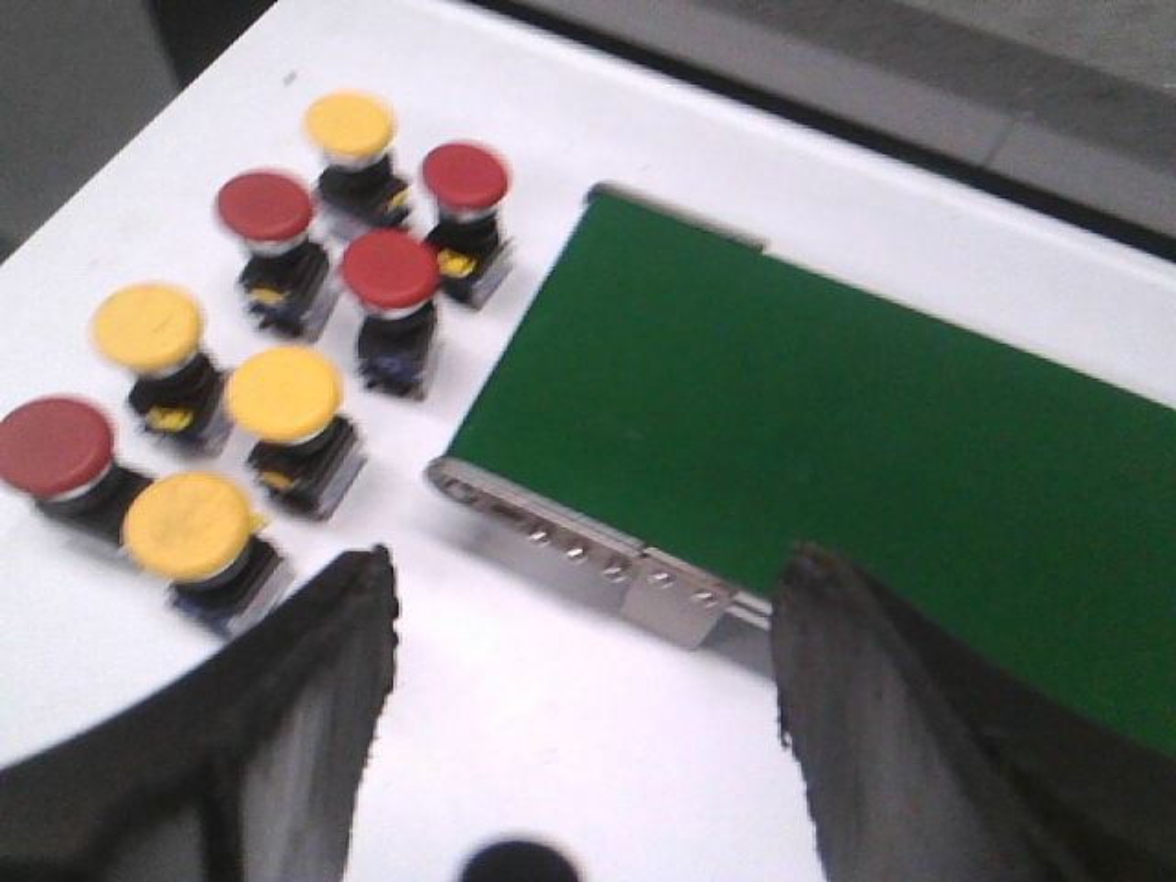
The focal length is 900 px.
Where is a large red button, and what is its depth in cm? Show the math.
Location: (390, 267)
Opposite edges: (345, 277), (435, 262)
Apparent span = sqrt((435 - 345)^2 + (277 - 262)^2) = 91 px
Real span ≈ 3.5 cm
Distance from the camera = focal length * real span / apparent span = 900 * 3.5 / 91 = 34.6 cm
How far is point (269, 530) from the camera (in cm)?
36.6
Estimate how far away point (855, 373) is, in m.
0.35
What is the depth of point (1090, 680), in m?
0.30
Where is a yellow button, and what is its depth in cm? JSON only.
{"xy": [149, 326], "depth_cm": 32.4}
